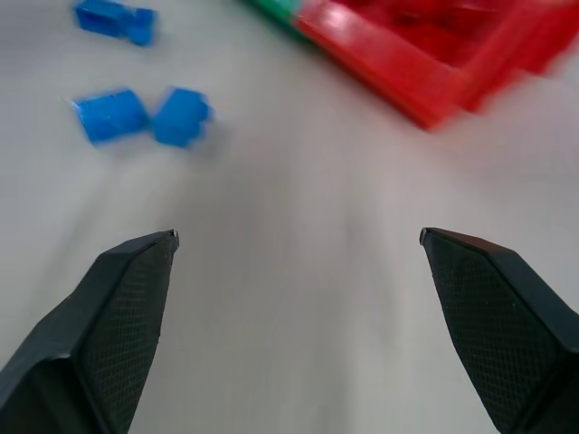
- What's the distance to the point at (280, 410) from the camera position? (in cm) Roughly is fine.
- Maybe 11 cm.
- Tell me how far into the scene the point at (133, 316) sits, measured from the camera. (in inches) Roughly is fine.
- Approximately 3 in.
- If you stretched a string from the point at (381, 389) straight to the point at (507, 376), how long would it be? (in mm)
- I'd say 61 mm.
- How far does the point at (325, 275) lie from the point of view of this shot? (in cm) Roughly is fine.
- It's roughly 15 cm from the lens.
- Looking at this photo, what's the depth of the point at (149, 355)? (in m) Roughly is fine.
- Roughly 0.08 m.
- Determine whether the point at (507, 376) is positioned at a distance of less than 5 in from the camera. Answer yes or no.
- yes
